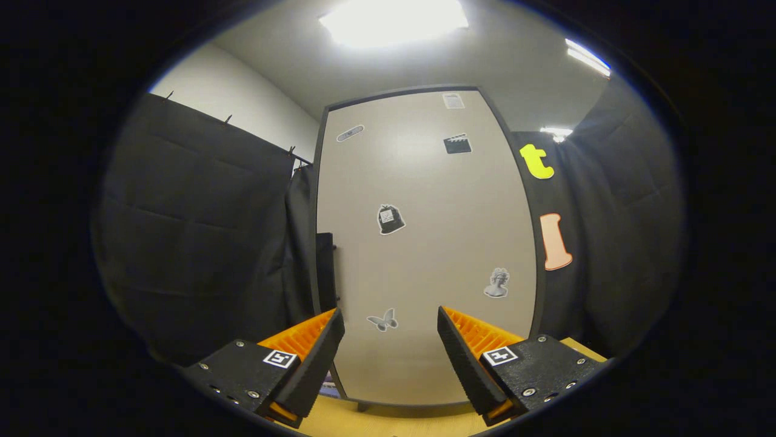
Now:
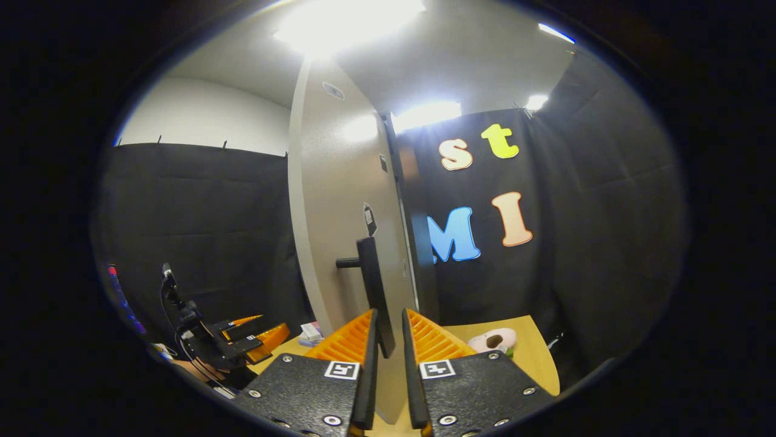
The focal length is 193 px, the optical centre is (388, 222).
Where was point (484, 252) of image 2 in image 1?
hidden
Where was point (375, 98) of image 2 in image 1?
hidden
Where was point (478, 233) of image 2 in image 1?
hidden
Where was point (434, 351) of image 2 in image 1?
on the gripper
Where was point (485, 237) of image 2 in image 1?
hidden
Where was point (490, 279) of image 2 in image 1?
hidden
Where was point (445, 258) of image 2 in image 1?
hidden
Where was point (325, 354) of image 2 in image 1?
on the gripper
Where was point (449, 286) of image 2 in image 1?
hidden
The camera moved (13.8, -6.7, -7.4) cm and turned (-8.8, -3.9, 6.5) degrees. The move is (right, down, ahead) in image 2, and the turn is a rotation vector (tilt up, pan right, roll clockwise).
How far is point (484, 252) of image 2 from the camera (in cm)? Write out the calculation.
Same point in image 1: hidden, so can't triangulate
Depth ≈ 87.0 cm
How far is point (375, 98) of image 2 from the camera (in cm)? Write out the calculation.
Same point in image 1: hidden, so can't triangulate
Depth ≈ 195.4 cm
